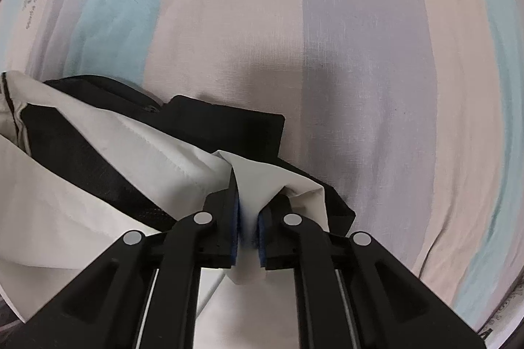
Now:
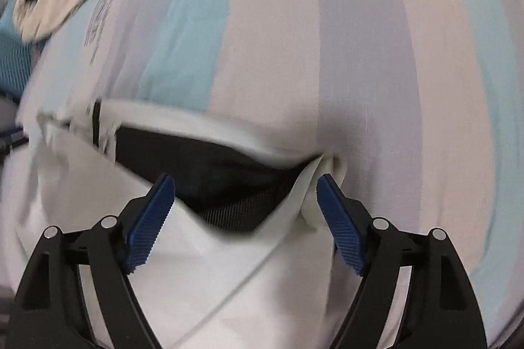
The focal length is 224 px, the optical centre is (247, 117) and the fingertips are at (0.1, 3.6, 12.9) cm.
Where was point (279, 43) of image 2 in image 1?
out of view
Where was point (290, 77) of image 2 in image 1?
[259, 11]
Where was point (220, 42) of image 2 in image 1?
out of view
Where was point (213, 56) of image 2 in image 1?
out of view
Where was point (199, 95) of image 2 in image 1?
[137, 44]
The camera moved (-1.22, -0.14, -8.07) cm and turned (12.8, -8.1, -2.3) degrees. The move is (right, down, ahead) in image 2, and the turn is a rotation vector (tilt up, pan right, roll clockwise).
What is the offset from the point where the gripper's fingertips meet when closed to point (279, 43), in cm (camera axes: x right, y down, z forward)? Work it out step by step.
Match in image 1: out of view, so can't triangulate
Depth by eye ~ 30.0 cm
Right of the camera ~ 4.5 cm
Down from the camera ~ -10.4 cm
From the fingertips = (right, down, depth) - fingertips = (4.5, -10.4, 30.0) - (0.1, 3.6, 12.9) = (4.4, -14.0, 17.1) cm
Between the fingers? no
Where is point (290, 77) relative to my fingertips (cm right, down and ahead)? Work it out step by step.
Match in image 1: (259, 11)
Lens distortion: too large to triangulate
Depth by eye ~ 28.4 cm
Right of the camera = (x - centre x) * depth / focal length = (290 - 247) * 28.4 / 224 = 5.5 cm
Down from the camera = (y - centre y) * depth / focal length = (77 - 117) * 28.4 / 224 = -5.1 cm
From the fingertips = (right, down, depth) - fingertips = (5.5, -5.1, 28.4) - (0.1, 3.6, 12.9) = (5.4, -8.7, 15.5) cm
Between the fingers? no
